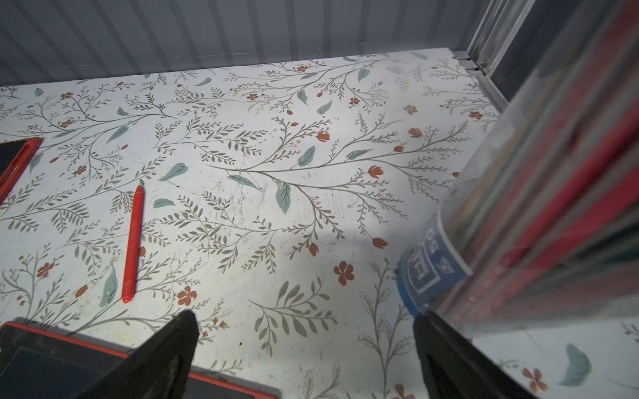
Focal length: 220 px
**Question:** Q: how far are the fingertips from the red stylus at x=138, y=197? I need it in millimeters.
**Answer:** 225

